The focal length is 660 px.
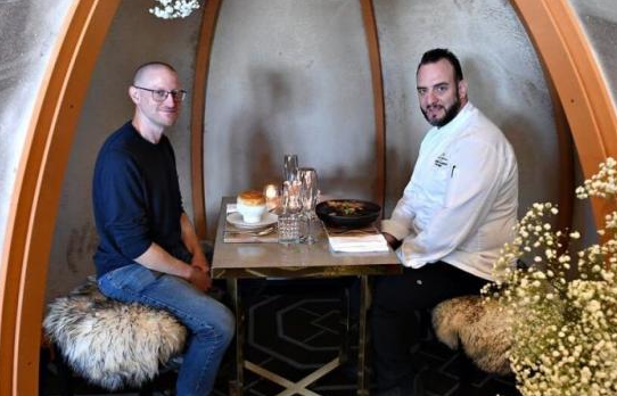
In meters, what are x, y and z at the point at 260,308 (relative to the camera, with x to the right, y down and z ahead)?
(-0.29, 0.67, 3.98)

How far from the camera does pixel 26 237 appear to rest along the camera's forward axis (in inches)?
79.6

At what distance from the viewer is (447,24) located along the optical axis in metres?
3.75

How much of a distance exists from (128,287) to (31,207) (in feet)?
2.38

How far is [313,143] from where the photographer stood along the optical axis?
413 cm

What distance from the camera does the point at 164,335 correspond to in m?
2.48

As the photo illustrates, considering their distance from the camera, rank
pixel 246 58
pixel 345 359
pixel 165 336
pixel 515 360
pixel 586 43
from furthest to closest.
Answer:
pixel 246 58
pixel 345 359
pixel 165 336
pixel 586 43
pixel 515 360

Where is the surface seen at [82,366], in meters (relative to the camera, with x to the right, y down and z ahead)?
(-0.85, 0.63, 2.46)

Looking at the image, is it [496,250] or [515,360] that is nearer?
[515,360]

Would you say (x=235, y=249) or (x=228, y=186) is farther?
(x=228, y=186)

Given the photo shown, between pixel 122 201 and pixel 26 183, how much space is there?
59 cm

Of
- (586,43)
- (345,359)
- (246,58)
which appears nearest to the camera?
(586,43)

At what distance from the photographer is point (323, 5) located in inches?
154

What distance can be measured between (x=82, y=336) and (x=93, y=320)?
7cm

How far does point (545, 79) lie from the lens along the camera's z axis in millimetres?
3528

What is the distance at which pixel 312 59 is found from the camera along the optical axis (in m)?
4.00

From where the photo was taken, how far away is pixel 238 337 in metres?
2.69

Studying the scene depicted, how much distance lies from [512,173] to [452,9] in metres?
1.24

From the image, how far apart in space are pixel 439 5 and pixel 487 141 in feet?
3.98

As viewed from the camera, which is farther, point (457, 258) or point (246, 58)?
point (246, 58)

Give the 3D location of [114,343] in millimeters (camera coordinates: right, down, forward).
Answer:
(-719, 538, 2430)

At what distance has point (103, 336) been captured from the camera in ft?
8.04

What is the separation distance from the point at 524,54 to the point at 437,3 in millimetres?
565
